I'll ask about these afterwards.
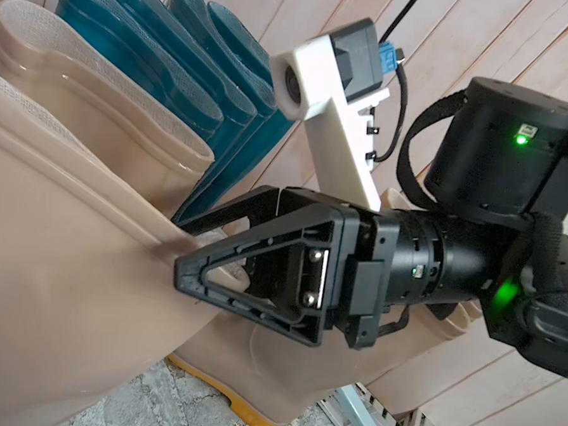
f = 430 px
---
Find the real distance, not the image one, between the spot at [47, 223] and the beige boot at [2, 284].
0.036 meters.

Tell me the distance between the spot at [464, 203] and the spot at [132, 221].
0.177 meters.

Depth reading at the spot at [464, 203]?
0.250 meters.

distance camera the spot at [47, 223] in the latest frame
0.175 meters.

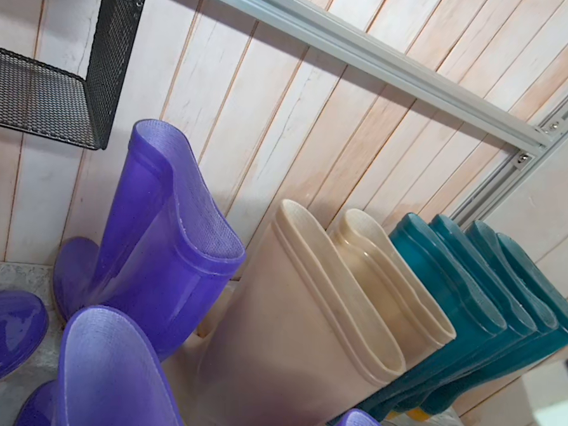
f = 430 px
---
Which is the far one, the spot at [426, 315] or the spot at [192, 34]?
The spot at [192, 34].

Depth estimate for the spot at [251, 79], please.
0.527 meters.

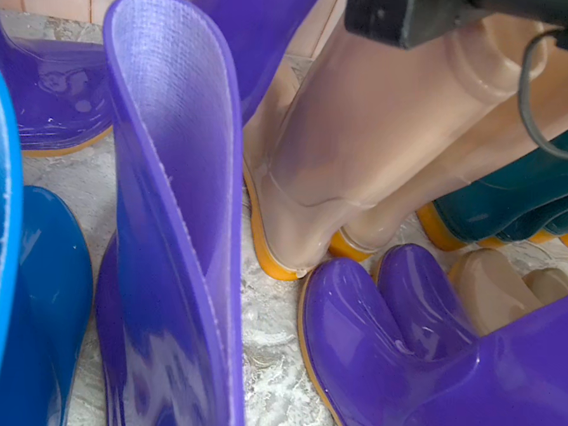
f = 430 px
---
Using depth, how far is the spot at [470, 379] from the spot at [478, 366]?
0.009 meters.

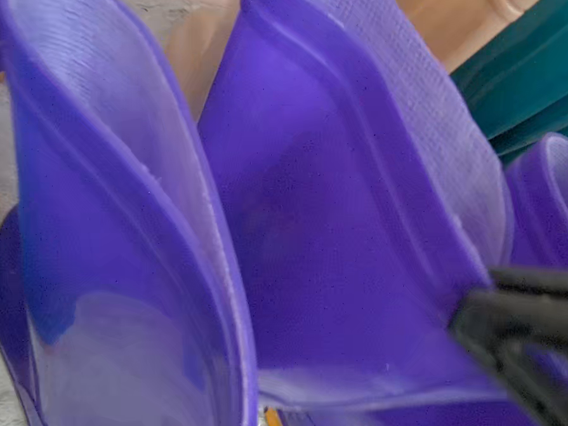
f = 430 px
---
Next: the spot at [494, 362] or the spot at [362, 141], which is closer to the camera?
The spot at [494, 362].

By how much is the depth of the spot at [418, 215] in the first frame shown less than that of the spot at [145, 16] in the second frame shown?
0.186 meters.

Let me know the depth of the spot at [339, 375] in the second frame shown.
0.309 meters.

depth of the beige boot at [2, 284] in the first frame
0.178 meters.

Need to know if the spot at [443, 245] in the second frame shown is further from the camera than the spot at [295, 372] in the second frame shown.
Yep.

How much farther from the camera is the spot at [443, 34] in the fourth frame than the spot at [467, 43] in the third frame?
0.099 meters.

